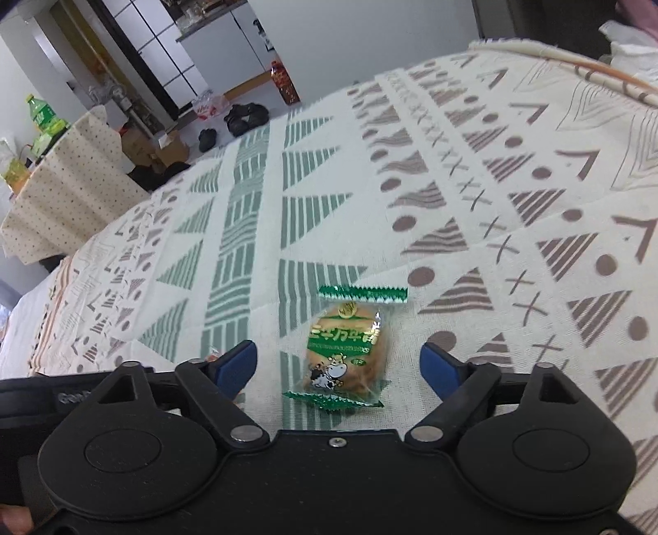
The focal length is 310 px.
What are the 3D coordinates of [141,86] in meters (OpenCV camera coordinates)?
(-1.991, -1.879, 2.239)

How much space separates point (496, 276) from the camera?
0.172 metres

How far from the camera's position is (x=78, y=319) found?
1.257ft

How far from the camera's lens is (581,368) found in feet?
0.392

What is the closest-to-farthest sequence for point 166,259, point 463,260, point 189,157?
1. point 463,260
2. point 166,259
3. point 189,157

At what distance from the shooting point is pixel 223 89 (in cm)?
214.9

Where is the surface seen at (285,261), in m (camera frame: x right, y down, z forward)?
(-0.042, -0.007, 0.249)

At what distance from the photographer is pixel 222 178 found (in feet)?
1.291

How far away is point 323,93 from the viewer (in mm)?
1283

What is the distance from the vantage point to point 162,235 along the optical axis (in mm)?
384

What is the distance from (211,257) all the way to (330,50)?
4.134 feet

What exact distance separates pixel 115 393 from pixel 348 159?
0.281m

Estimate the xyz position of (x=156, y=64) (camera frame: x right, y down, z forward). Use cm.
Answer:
(-179.9, -205.4, 214.9)

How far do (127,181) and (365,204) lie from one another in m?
0.861

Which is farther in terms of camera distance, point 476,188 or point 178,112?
point 178,112

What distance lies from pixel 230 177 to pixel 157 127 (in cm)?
307.4

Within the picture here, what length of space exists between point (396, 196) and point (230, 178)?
243 mm

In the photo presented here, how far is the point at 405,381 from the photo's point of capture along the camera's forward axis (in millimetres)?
161

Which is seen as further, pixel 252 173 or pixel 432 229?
pixel 252 173

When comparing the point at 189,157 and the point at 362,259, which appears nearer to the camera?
the point at 362,259

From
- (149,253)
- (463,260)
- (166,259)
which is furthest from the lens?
(149,253)

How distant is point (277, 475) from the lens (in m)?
0.045

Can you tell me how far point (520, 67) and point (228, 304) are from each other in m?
0.419
